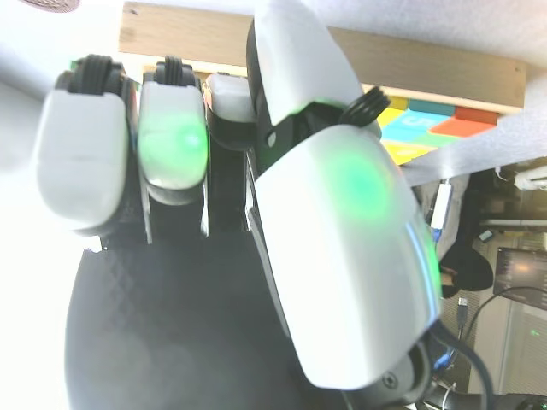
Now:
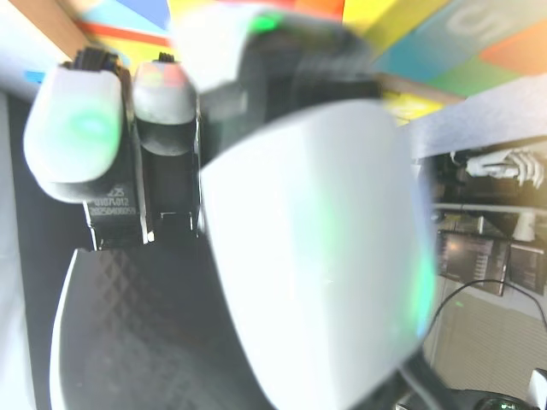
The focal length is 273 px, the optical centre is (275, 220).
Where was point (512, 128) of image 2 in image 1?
[513, 153]
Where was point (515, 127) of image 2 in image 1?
[515, 152]
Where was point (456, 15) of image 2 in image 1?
[406, 120]
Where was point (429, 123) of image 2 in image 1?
[443, 153]
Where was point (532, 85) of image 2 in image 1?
[506, 127]
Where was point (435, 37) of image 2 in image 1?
[401, 126]
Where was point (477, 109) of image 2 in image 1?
[475, 143]
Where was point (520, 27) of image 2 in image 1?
[441, 122]
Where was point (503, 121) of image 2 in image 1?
[502, 149]
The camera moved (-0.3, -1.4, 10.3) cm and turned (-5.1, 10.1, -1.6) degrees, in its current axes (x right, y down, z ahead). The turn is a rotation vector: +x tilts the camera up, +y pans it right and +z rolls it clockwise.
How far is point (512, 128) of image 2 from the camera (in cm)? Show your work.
In image 1: (513, 153)
Lens distortion: too large to triangulate
Estimated depth ≈ 27.4 cm
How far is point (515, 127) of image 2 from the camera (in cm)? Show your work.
In image 1: (515, 152)
Lens distortion: too large to triangulate
Estimated depth ≈ 27.0 cm
